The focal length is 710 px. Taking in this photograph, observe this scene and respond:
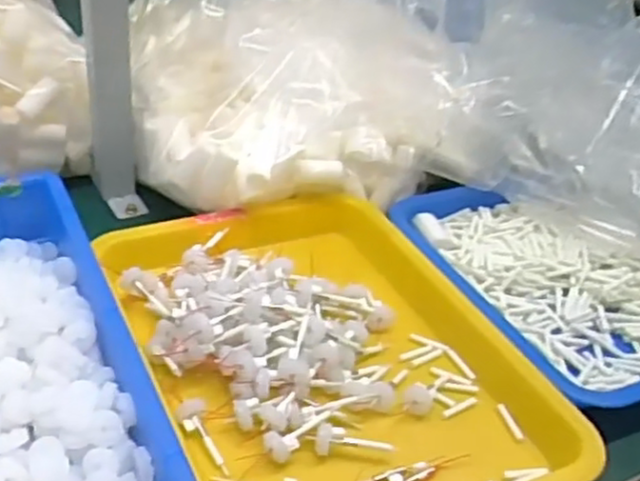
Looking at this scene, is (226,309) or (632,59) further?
(632,59)

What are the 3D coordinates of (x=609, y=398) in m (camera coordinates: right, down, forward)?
(0.195, 0.110, 0.499)

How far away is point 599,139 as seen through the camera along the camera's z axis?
0.662 metres

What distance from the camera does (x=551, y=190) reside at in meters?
0.665

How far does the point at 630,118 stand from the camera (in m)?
0.672

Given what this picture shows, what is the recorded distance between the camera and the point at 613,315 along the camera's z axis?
1.952 feet

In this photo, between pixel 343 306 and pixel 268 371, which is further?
pixel 343 306

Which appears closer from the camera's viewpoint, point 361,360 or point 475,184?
point 361,360

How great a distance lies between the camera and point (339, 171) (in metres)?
0.630

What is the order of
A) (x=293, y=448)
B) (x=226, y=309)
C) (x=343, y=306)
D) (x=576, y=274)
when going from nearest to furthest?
1. (x=293, y=448)
2. (x=226, y=309)
3. (x=343, y=306)
4. (x=576, y=274)

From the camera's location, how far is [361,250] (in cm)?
61.3

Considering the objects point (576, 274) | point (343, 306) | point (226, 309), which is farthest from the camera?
point (576, 274)

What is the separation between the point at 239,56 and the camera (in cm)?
62.4

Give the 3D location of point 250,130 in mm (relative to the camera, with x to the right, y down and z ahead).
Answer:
(-59, -89, 591)

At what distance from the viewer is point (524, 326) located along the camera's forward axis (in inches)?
22.46

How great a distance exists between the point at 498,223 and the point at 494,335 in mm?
168

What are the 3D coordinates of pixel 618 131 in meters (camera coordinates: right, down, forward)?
(0.257, -0.091, 0.664)

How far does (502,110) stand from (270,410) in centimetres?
34.2

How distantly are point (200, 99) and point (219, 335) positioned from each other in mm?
245

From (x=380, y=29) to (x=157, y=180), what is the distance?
0.227 meters

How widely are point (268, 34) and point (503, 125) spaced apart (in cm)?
22.4

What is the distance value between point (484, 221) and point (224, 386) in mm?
308

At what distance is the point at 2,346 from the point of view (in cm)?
42.1
